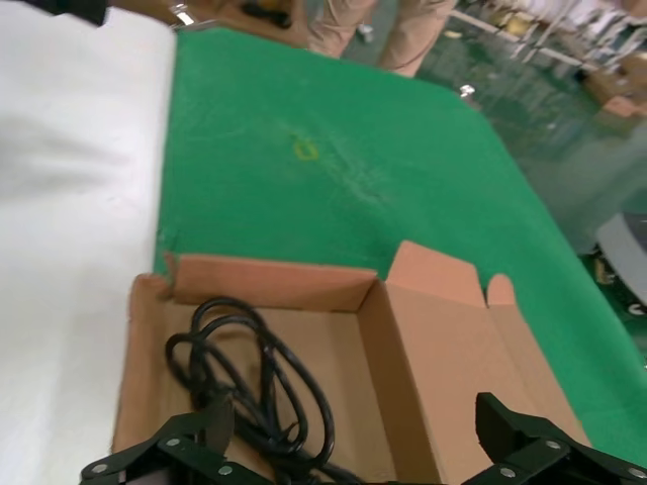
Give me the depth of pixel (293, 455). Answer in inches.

I'd say 10.4in.

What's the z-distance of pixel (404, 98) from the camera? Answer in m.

Roughly 0.727m from the viewpoint.

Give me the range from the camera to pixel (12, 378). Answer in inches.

It's roughly 10.5in from the lens.

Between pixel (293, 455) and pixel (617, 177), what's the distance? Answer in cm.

roughly 365.3cm

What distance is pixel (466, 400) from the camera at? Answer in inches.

I'd say 13.4in.

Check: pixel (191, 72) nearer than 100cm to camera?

Yes

